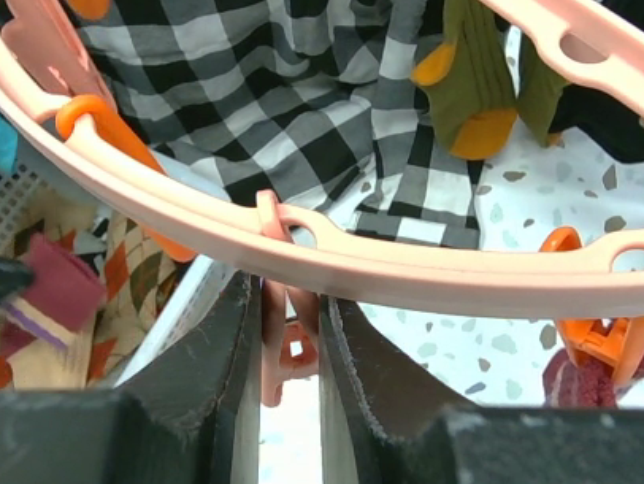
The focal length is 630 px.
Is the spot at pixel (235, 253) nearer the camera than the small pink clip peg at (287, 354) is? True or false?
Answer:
True.
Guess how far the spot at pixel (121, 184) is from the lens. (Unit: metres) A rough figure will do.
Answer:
Roughly 0.12 metres from the viewpoint.
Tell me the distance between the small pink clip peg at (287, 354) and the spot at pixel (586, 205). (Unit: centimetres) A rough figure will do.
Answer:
The distance is about 46 centimetres.
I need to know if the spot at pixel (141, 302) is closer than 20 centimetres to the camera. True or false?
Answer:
False.
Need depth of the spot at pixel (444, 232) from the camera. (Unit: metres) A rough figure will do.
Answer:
Close to 0.54 metres.
